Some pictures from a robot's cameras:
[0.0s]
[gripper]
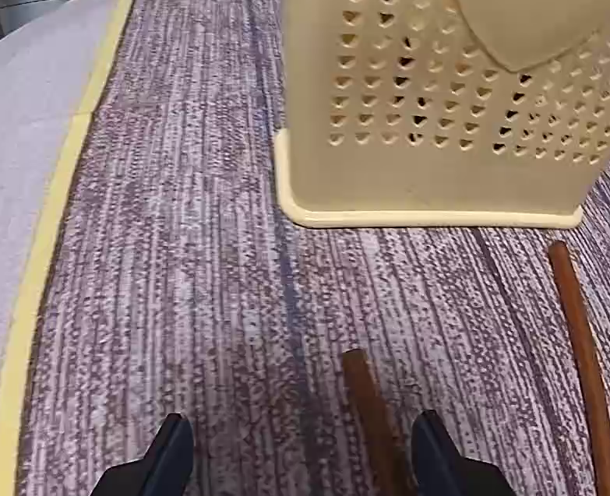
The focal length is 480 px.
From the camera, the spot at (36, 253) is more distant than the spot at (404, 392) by 1 inch.
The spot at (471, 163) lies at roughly 6 inches from the camera.
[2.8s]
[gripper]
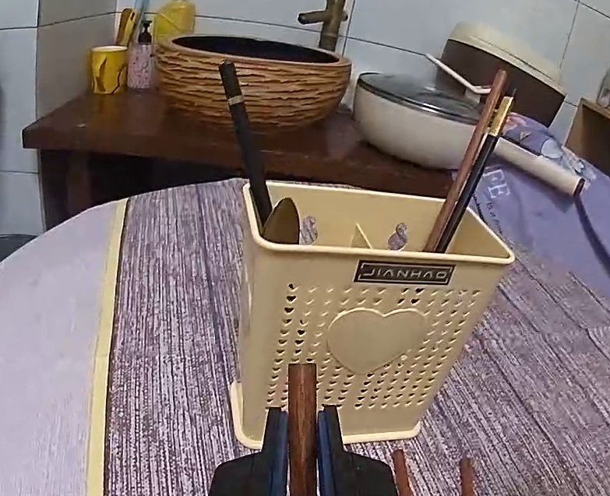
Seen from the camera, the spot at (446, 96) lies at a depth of 34 inches.
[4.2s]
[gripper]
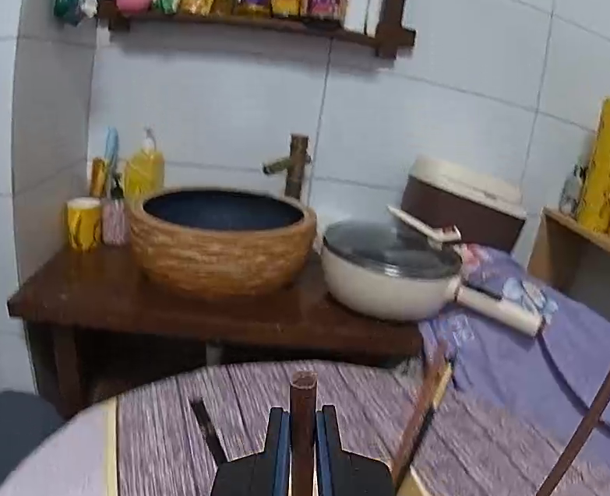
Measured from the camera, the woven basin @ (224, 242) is 32 inches away.
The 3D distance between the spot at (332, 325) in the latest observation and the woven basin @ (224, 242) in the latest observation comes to 10 inches.
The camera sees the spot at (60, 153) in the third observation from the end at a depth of 8 inches.
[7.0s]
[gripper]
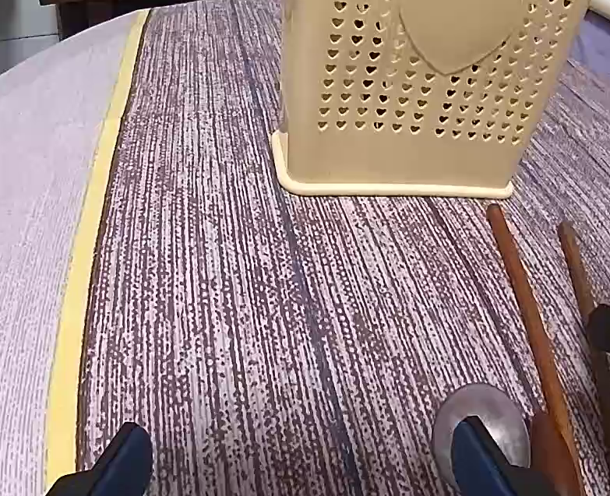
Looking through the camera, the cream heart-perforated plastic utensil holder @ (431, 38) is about 7 inches away.
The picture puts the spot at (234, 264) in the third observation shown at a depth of 32 inches.
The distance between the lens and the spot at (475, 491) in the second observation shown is 11 inches.
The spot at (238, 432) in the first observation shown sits 5 inches from the camera.
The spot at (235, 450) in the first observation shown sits 5 inches from the camera.
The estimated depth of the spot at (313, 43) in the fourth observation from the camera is 7 inches.
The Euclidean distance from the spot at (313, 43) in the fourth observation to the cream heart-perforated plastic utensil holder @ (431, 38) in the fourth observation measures 2 inches.
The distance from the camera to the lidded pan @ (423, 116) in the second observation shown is 30 inches.
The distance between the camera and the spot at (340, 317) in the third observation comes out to 35 inches.
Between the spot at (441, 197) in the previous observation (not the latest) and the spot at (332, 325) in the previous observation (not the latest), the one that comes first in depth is the spot at (332, 325) in the previous observation (not the latest).
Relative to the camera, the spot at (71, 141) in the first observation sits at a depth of 8 inches.
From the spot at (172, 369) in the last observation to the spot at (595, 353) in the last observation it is 7 inches.
